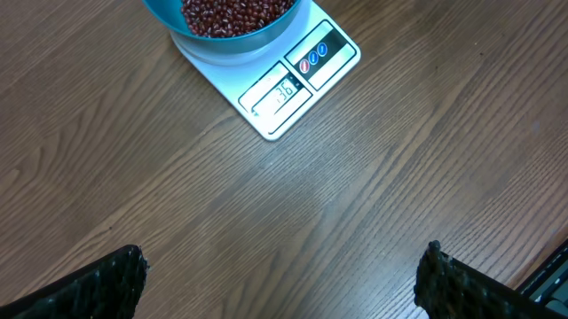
Q: To aim at the scale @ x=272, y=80, where should the TCP go, across and up or down? [mm]
A: left: 14 millimetres and up: 10 millimetres
Q: Along the approach vector, what's the offset from the TCP to the scale?
A. 264 millimetres
B. 114 millimetres
C. 174 millimetres
A: A
